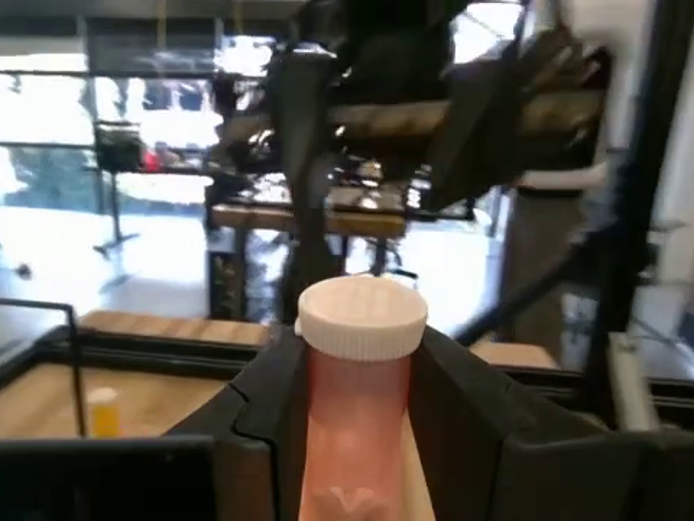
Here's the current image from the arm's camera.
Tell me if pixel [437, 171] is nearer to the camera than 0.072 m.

Nope

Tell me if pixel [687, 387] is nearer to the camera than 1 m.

Yep

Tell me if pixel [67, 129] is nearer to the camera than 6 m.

Yep

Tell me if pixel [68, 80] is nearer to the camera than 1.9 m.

Nope

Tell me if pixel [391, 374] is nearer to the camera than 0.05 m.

Nope

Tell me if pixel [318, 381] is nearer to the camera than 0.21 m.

Yep

